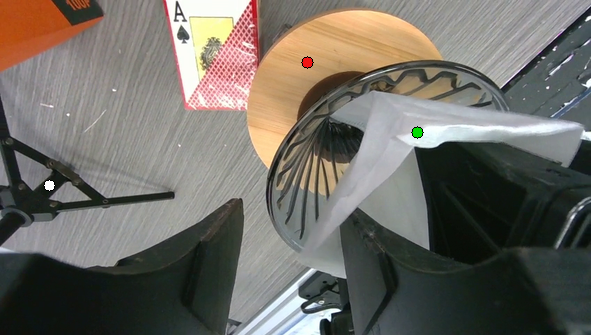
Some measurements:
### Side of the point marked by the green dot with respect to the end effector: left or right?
That's right.

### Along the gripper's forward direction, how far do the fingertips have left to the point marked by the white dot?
Roughly 3.5 in.

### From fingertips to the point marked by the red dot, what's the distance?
The fingertips are 3.0 in from the point marked by the red dot.

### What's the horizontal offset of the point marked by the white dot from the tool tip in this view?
9.2 in left, more or less.

